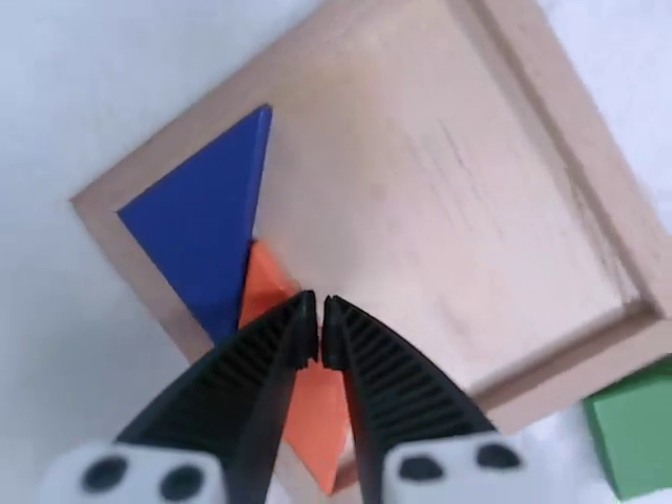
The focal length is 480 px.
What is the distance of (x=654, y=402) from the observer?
5.19 inches

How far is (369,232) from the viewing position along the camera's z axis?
0.449 feet

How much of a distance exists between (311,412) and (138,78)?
110mm

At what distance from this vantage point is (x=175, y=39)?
0.444 ft

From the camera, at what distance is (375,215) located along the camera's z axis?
0.446ft

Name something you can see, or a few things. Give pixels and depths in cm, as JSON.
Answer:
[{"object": "blue triangle", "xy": [205, 215], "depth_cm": 13.6}, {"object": "square wooden tray", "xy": [546, 138], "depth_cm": 13.1}]

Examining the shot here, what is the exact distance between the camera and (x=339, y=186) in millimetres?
135

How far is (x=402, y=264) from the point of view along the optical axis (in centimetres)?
13.7

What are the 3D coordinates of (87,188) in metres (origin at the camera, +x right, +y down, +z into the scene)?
(-0.072, -0.017, 0.142)

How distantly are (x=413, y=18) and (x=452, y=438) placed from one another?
0.106 metres

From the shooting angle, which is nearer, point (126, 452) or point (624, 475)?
point (126, 452)

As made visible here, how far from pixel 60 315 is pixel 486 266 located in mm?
130

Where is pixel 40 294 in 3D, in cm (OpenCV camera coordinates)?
(-9.0, 1.5, 14.9)

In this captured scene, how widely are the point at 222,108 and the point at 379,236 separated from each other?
58mm

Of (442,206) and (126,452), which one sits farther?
(442,206)

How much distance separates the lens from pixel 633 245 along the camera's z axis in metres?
0.130

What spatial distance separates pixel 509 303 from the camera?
137mm
